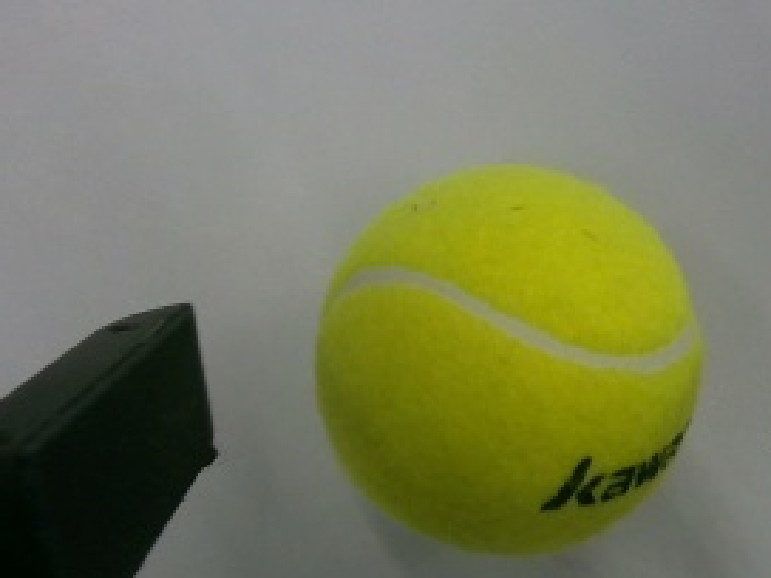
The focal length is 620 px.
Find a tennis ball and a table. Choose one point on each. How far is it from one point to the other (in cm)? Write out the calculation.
Tennis ball: pixel (508, 352), depth ≈ 8.1 cm
Table: pixel (63, 140), depth ≈ 15.1 cm
Gap across the image ≈ 11.5 cm
Depth gap = 15.1 - 8.1 = 7.0 cm
Total distance = √(gap across the image² + depth gap²) = √(11.5² + 7.0²) = 13.5 cm
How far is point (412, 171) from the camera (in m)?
0.15
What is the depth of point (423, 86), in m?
0.15
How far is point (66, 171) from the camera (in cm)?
15.0
